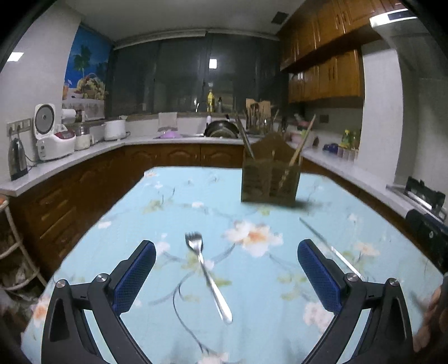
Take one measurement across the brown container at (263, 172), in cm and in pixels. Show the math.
Actual span ~ 15.9 cm
Edges: (242, 165), (300, 171)
Span in the image = sqrt((300 - 242)**2 + (171 - 165)**2) = 58 px
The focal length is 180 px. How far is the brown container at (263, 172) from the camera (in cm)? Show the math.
Depth = focal length * actual span / span in the image = 180 * 15.9 / 58 = 49.3 cm
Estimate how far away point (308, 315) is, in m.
0.17
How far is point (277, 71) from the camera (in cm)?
173.6
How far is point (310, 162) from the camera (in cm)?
111.8
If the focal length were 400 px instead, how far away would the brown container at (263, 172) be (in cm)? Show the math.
Depth = focal length * actual span / span in the image = 400 * 15.9 / 58 = 109.7 cm
